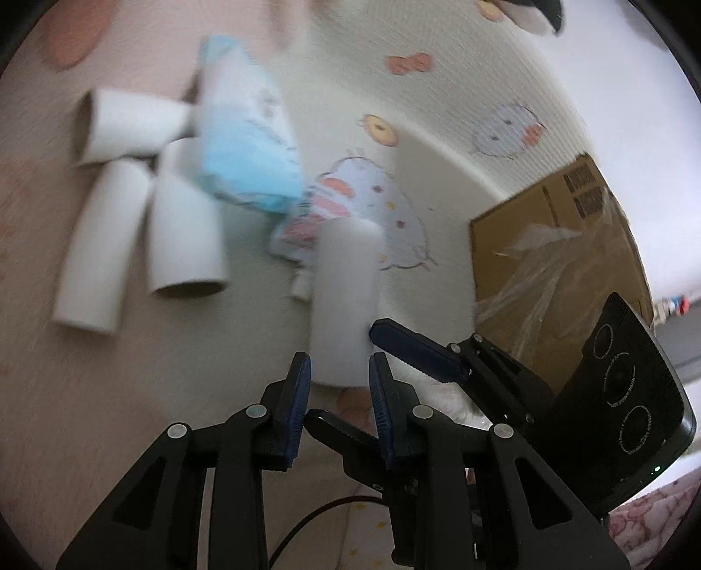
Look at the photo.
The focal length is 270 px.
[request] Estimate depth: pixel (164, 135).
[a] 127 millimeters [b] 328 millimeters [c] 79 millimeters [d] 204 millimeters
[reply] a
[request] How far is pixel (433, 322) from where the picture was taken?
[a] 962 millimeters [b] 245 millimeters [c] 486 millimeters
[reply] b
[request] How much is the distance from pixel (141, 298) to pixel (412, 123)?
[a] 606 millimeters [b] 1416 millimeters [c] 397 millimeters [d] 927 millimeters
[reply] c
[request] Which is nearer to us in this shot, pixel (412, 123) or pixel (478, 438)?
[a] pixel (478, 438) [b] pixel (412, 123)
[reply] a
